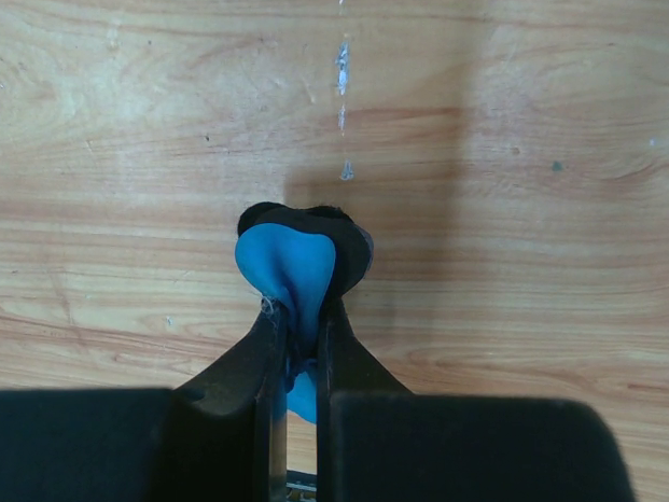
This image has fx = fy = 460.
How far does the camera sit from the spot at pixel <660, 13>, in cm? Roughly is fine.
It's about 12 cm away.
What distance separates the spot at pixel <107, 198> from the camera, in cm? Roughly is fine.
The camera is 18 cm from the spot at pixel <107, 198>.
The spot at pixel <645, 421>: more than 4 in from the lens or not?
Yes
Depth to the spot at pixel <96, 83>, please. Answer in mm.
Estimated at 157 mm.
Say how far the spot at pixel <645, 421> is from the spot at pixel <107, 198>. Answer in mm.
Around 219 mm.
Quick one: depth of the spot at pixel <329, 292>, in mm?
About 122 mm.
